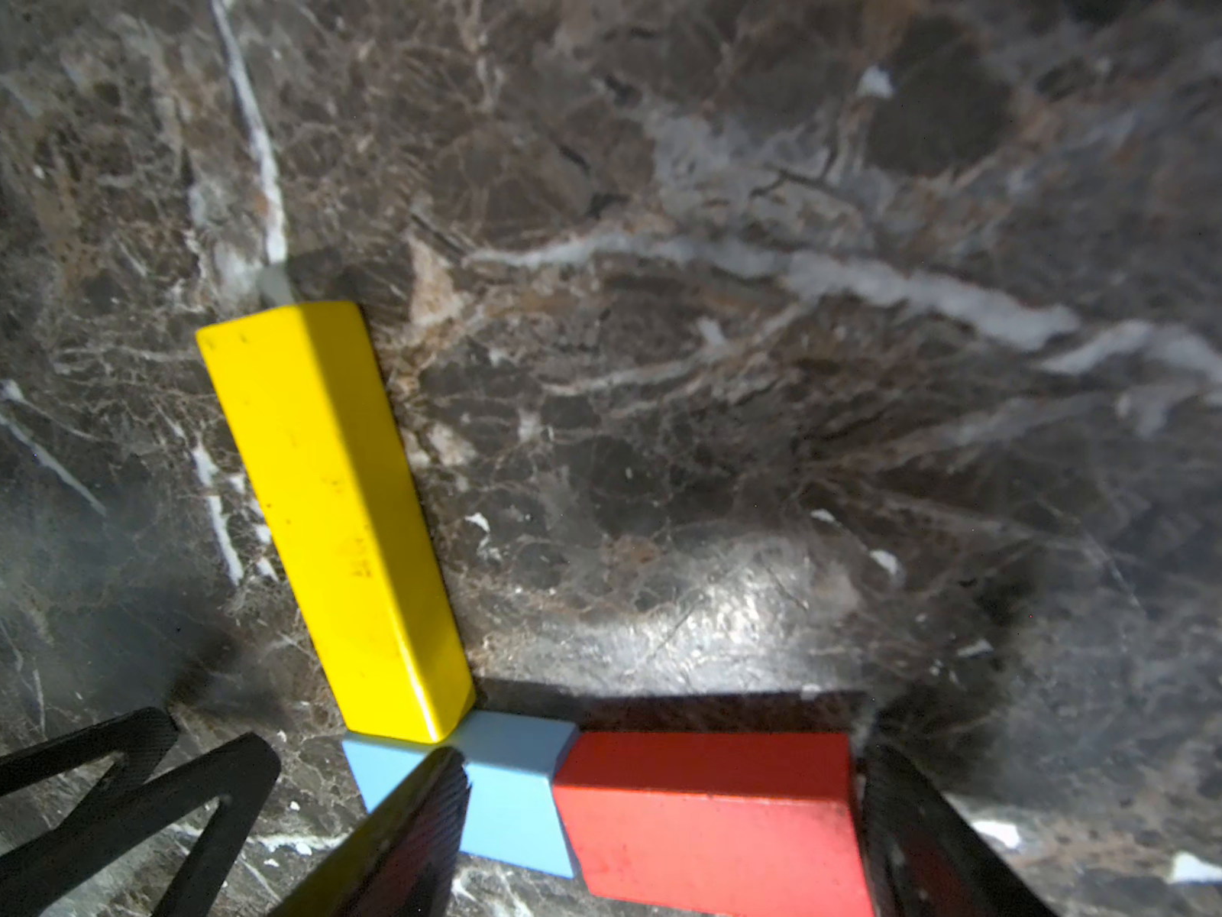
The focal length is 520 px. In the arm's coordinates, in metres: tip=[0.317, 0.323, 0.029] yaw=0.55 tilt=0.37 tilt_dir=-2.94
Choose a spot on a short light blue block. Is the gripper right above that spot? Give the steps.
Short light blue block: pixel (512, 750)
Where the gripper would land: (687, 703)
Gap right in the picture ≈ -0.037 m
Gap up in the picture ≈ -0.014 m
Picture right, in the arm's axes = (cos(yaw), sin(yaw)) = (cos(0.55), sin(0.55)) = (0.853, 0.523)
Picture up, in the arm's axes = (-sin(yaw), cos(yaw)) = (-0.523, 0.853)
Move = gap right × picture right + gap up × picture up = -0.037 × (0.853, 0.523) + (-0.014) × (-0.523, 0.853) = (-0.024, -0.031) m
Goal = tip + move = (0.317, 0.323) + (-0.024, -0.031) = (0.293, 0.292) m
Length of the move = √((-0.024)² + (-0.031)²) = 0.039 m
Lined up (within 0.02 m)? 0.039 ≥ 0.02, so no
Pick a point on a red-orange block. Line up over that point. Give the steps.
Red-orange block: pixel (705, 823)
Where the gripper would land: (687, 703)
Gap right in the picture ≈ 0.008 m
Gap up in the picture ≈ -0.012 m
Picture right, in the arm's axes = (cos(yaw), sin(yaw)) = (cos(0.55), sin(0.55)) = (0.853, 0.523)
Picture up, in the arm's axes = (-sin(yaw), cos(yaw)) = (-0.523, 0.853)
Move = gap right × picture right + gap up × picture up = 0.008 × (0.853, 0.523) + (-0.012) × (-0.523, 0.853) = (0.013, -0.006) m
Goal = tip + move = (0.317, 0.323) + (0.013, -0.006) = (0.330, 0.317) m
Length of the move = √(0.013² + (-0.006)²) = 0.014 m
Lined up before moving (within 0.02 m)? 0.014 < 0.02, so yes
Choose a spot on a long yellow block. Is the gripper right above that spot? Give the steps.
Long yellow block: pixel (293, 364)
Where the gripper would land: (687, 703)
Gap right in the picture ≈ -0.072 m
Gap up in the picture ≈ 0.064 m
Picture right, in the arm's axes = (cos(yaw), sin(yaw)) = (cos(0.55), sin(0.55)) = (0.853, 0.523)
Picture up, in the arm's axes = (-sin(yaw), cos(yaw)) = (-0.523, 0.853)
Move = gap right × picture right + gap up × picture up = -0.072 × (0.853, 0.523) + 0.064 × (-0.523, 0.853) = (-0.095, 0.017) m
Goal = tip + move = (0.317, 0.323) + (-0.095, 0.017) = (0.222, 0.340) m
Length of the move = √((-0.095)² + 0.017²) = 0.097 m
Lined up (within 0.02 m)? 0.097 ≥ 0.02, so no
